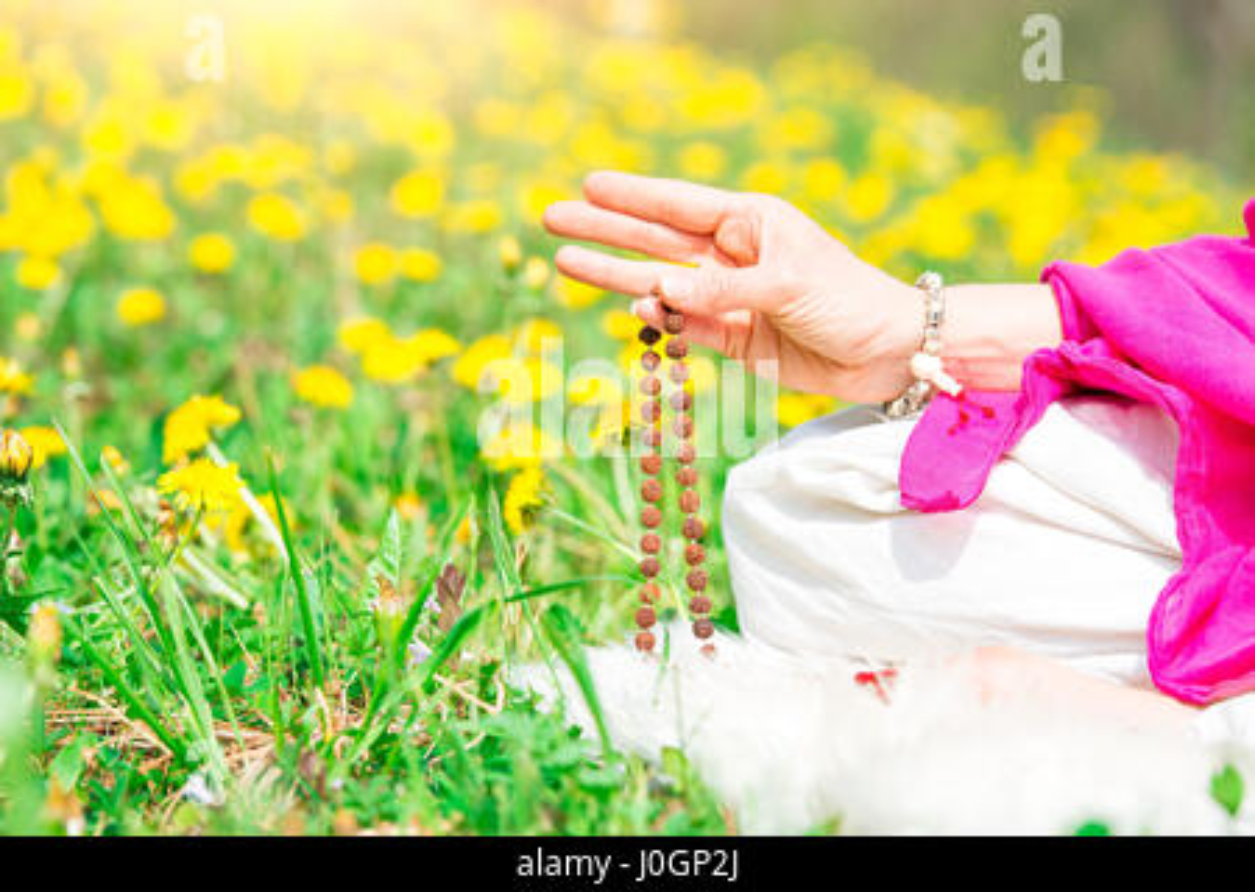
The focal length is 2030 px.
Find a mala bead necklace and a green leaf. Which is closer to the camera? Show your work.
Mala bead necklace: pixel (681, 480), depth: about 102.9 cm
Green leaf: pixel (578, 664), depth: about 90.7 cm
Compare the depths: 90.7 < 102.9
Closer: green leaf
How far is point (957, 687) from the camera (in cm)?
92.3
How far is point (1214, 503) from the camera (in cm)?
99.3
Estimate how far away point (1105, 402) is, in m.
1.032
